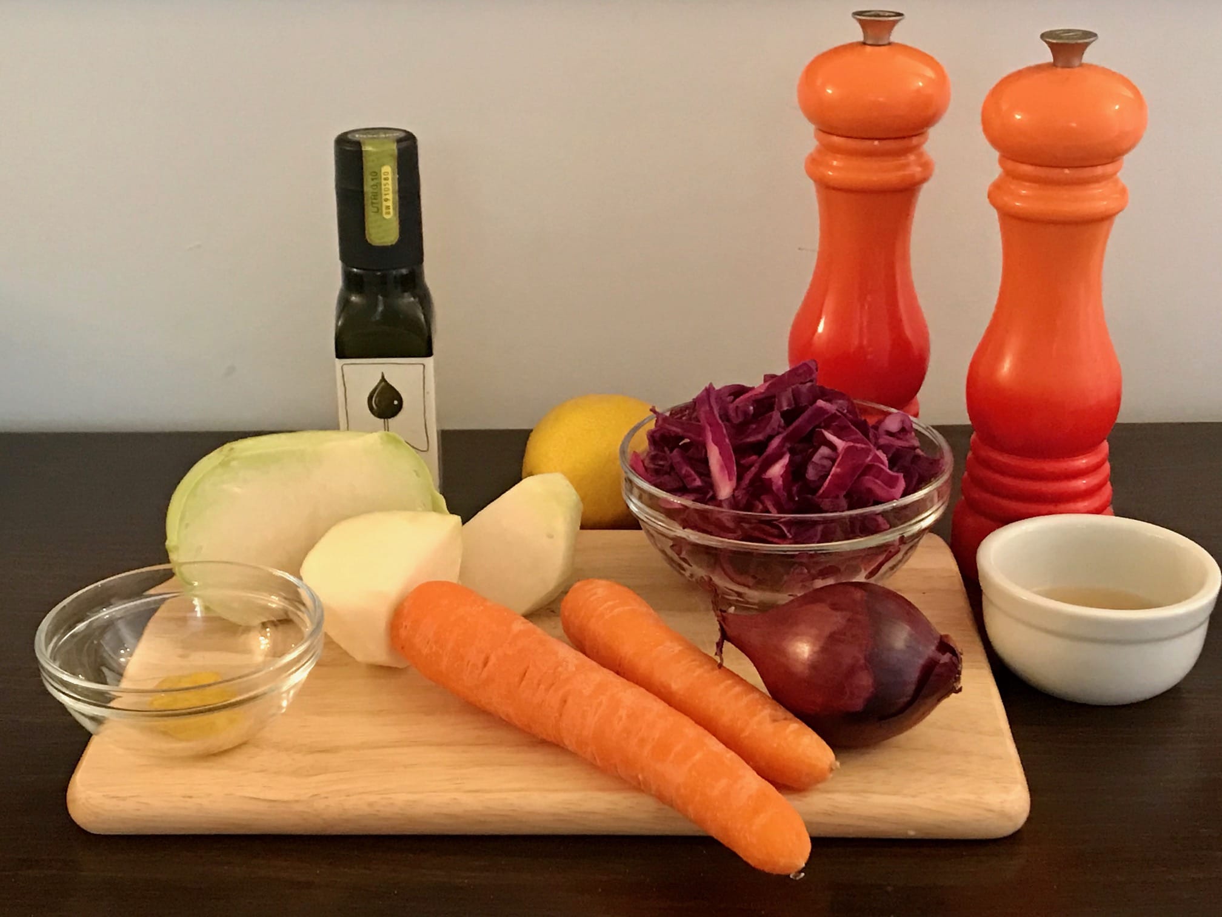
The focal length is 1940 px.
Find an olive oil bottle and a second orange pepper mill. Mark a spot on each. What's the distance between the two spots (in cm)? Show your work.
Olive oil bottle: pixel (384, 291), depth ≈ 79.8 cm
Second orange pepper mill: pixel (1050, 297), depth ≈ 74.6 cm
Gap in the image plane ≈ 26.3 cm
Depth gap = 79.8 − 74.6 = 5.2 cm
Straight-line distance = √(gap in the image plane² + depth gap²) = √(26.3² + 5.2²) = 26.8 cm
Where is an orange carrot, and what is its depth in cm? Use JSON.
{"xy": [595, 718], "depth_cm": 65.9}
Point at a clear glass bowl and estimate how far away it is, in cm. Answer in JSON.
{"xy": [786, 563], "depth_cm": 71.7}
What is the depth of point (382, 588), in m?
0.708
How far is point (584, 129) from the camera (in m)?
0.883
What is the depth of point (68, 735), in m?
0.690
